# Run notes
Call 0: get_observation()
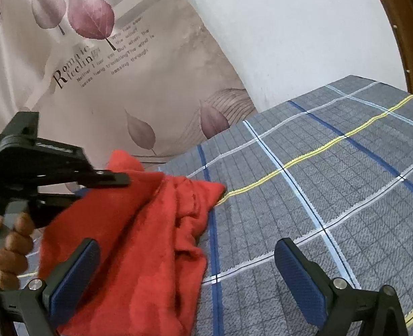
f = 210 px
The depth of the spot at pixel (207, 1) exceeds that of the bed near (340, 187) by 13.1 centimetres.
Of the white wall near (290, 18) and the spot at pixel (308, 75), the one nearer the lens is the white wall near (290, 18).
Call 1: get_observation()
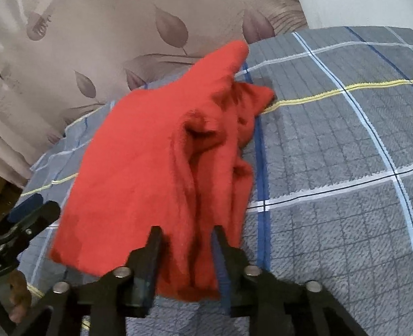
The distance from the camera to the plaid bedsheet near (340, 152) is 13.5 centimetres.
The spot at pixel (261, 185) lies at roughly 15.1 centimetres from the camera.
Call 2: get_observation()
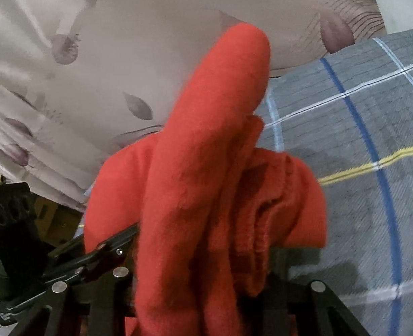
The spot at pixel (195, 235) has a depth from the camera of 6.7 centimetres.
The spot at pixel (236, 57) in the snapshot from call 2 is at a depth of 7.0 centimetres.
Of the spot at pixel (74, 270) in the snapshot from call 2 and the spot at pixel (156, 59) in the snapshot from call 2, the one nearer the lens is the spot at pixel (74, 270) in the snapshot from call 2.
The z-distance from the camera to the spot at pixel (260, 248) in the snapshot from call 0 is 17.4 centimetres.
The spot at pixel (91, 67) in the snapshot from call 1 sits 39.6 centimetres from the camera.
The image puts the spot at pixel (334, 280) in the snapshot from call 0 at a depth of 6.4 centimetres.
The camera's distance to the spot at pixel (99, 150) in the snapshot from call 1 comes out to 21.0 centimetres.
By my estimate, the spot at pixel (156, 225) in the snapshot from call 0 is 21.7 centimetres from the camera.
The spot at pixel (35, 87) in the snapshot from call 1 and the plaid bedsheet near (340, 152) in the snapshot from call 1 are 68.4 centimetres apart.
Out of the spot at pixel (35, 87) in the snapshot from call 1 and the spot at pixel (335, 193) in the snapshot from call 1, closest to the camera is the spot at pixel (335, 193) in the snapshot from call 1.
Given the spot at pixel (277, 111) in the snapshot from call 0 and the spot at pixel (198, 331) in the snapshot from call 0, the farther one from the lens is the spot at pixel (277, 111) in the snapshot from call 0.
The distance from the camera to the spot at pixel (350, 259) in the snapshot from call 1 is 8.9 centimetres.
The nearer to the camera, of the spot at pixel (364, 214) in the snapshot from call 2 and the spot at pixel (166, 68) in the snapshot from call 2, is the spot at pixel (364, 214) in the snapshot from call 2.
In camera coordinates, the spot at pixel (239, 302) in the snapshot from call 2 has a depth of 7.2 centimetres.
